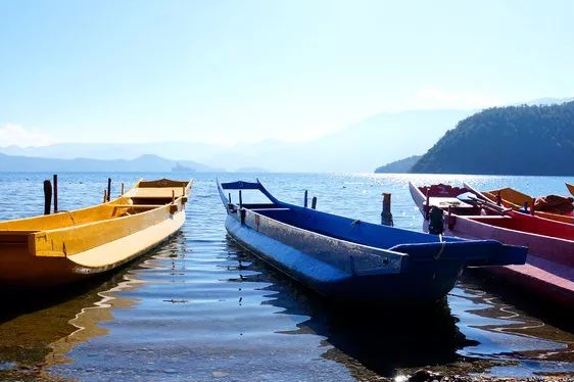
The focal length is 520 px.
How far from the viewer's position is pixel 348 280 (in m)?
9.07

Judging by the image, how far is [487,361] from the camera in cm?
745

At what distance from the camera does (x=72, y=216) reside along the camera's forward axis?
13823mm

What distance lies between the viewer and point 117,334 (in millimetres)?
8400

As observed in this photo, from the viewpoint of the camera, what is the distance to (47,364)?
6.93 metres

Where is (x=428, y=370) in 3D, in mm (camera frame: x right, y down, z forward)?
(1910, 2426, 7021)

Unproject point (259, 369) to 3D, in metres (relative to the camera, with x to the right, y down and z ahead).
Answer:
(-0.37, 2.42, 6.97)

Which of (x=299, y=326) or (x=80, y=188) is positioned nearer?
(x=299, y=326)

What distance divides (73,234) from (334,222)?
7416 mm

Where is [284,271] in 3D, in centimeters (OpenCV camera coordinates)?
(-7, 197, 1267)

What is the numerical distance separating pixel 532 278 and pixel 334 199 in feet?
153

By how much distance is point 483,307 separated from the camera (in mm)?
10726

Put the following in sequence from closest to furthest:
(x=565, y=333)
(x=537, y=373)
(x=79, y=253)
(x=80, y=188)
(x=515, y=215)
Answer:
(x=537, y=373) → (x=565, y=333) → (x=79, y=253) → (x=515, y=215) → (x=80, y=188)

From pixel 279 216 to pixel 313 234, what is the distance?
7.28 m

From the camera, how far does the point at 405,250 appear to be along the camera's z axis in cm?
798

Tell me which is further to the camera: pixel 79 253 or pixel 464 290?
pixel 464 290

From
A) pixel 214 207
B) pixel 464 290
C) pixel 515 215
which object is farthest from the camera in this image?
pixel 214 207

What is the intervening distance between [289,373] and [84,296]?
595cm

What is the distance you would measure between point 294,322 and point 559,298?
4.96m

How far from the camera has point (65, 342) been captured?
7.86 m

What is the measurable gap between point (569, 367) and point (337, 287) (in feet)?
12.3

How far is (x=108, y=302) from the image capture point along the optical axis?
1049 centimetres

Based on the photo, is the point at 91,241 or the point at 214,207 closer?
the point at 91,241
